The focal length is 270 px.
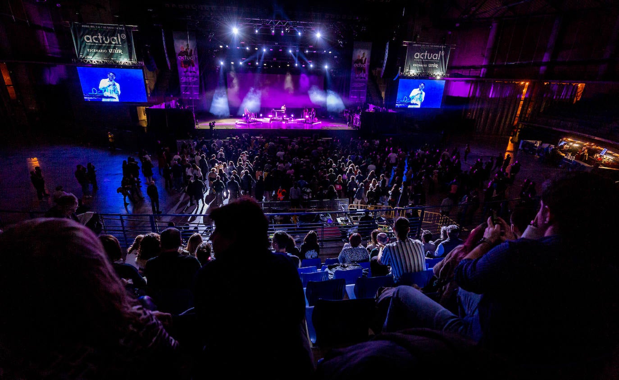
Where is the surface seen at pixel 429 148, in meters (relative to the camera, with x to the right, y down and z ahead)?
(7.90, -2.70, 17.69)

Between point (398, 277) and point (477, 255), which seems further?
point (398, 277)

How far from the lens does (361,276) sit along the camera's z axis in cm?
360

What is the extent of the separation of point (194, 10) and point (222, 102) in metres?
10.1

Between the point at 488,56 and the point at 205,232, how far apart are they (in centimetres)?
2561

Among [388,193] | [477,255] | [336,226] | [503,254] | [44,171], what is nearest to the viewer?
[503,254]

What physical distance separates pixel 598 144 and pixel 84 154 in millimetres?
29324

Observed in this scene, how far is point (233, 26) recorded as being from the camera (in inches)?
626

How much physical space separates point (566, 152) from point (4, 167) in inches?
1191

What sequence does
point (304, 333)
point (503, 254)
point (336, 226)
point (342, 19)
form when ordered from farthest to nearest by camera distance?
1. point (342, 19)
2. point (336, 226)
3. point (304, 333)
4. point (503, 254)

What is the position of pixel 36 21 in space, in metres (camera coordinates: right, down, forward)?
(-18.72, -11.53, 18.45)

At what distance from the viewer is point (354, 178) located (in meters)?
9.31

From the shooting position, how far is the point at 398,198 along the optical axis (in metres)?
8.58

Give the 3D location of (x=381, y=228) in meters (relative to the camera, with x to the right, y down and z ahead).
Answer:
(2.00, 1.06, 7.48)

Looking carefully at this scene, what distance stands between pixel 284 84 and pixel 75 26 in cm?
1631

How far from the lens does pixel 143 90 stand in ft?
44.5

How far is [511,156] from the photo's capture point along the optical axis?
1767 cm

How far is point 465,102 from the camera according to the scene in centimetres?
2352

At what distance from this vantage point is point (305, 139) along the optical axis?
17000mm

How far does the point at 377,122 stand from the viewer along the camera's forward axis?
19516 millimetres

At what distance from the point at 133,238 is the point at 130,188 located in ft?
10.4

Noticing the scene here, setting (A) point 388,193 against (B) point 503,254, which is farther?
(A) point 388,193

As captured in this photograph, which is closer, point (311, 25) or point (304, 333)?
point (304, 333)
